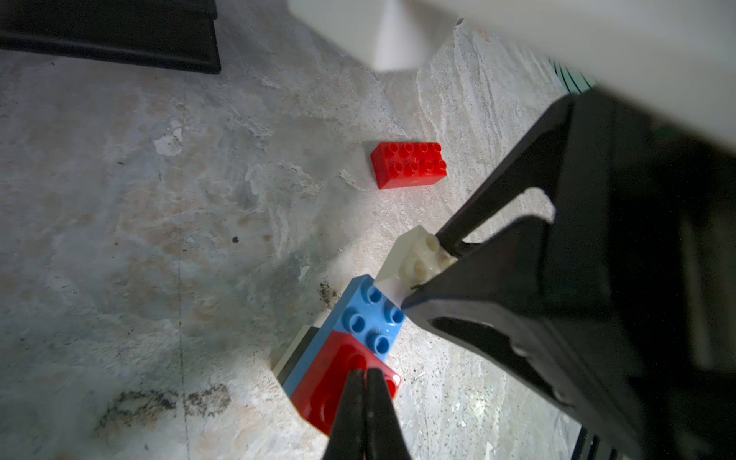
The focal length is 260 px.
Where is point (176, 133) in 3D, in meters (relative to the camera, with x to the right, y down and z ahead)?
(-0.121, -0.061, 0.166)

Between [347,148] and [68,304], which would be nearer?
[68,304]

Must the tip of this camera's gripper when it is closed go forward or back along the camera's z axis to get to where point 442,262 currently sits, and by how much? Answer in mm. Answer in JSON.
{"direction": "forward", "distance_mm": 31}

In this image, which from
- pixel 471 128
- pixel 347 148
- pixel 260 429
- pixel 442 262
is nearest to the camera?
pixel 442 262

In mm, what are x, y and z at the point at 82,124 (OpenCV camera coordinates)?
(-160, -59, 147)

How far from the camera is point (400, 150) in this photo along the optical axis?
21.8 cm

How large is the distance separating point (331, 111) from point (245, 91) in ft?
0.219

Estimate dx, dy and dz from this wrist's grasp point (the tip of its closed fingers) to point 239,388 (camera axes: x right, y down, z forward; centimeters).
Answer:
(-7.1, 3.2, 5.3)

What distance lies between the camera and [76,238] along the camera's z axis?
134 millimetres

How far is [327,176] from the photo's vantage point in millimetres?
205

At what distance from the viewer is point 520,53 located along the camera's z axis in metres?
0.397

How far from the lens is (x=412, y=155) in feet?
0.729

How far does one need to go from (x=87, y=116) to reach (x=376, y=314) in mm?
196

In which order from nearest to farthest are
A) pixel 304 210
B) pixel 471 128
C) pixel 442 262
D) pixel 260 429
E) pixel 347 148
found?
pixel 442 262 < pixel 260 429 < pixel 304 210 < pixel 347 148 < pixel 471 128

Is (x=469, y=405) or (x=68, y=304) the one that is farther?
(x=469, y=405)

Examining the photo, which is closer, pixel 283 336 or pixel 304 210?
pixel 283 336

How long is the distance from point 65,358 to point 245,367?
3.17 inches

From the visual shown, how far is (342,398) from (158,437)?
0.392 feet

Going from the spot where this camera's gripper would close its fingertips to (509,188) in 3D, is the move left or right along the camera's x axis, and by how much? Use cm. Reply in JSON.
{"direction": "right", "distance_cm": 6.0}

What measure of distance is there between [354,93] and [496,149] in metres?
0.179

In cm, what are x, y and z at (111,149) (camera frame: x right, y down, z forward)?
(-14.7, -4.6, 15.0)

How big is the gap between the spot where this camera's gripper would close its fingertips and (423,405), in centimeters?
12.6

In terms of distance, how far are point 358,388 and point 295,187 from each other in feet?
0.471

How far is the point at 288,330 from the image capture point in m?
0.166

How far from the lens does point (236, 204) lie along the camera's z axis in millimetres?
171

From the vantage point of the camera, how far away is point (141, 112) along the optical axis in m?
0.161

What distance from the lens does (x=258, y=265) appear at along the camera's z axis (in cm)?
16.8
